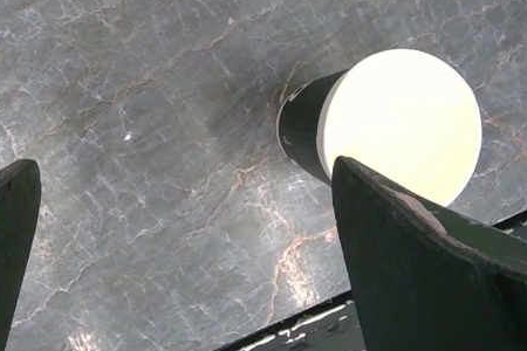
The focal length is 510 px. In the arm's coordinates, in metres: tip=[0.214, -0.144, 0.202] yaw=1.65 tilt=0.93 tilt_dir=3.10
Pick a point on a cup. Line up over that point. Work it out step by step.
Cup: pixel (388, 112)
Spot straight below the gripper: (138, 147)
Gap right in the image ≈ 0.119 m
Gap up in the image ≈ 0.021 m
Image right, in the arm's axes = (cos(yaw), sin(yaw)) = (cos(1.65), sin(1.65)) = (-0.079, 0.997)
Image up, in the arm's axes = (-sin(yaw), cos(yaw)) = (-0.997, -0.079)
Move = gap right * image right + gap up * image up = 0.119 * (-0.079, 0.997) + 0.021 * (-0.997, -0.079) = (-0.030, 0.117) m
Goal = tip + move = (0.214, -0.144) + (-0.030, 0.117) = (0.184, -0.027) m
Length of the move = sqrt((-0.030)^2 + 0.117^2) = 0.121 m
Already lined up (within 0.02 m)? 0.121 >= 0.02, so no
